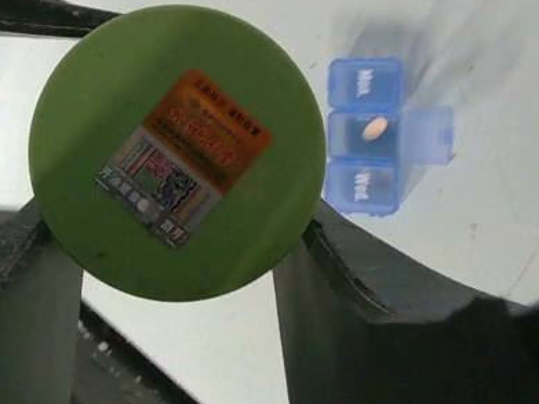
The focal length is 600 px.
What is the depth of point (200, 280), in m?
0.10
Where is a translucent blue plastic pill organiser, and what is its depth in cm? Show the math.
Location: (386, 139)
Edges: (386, 214), (393, 59)
Size in pixels = √((393 − 386)² + (214 − 59)²) = 155 px
Physical size ≈ 8.3 cm
Distance from the camera = focal length × physical size ÷ size in pixels = 600 × 8.3 ÷ 155 = 32.1 cm
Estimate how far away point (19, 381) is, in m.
0.08
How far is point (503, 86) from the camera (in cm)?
31.5
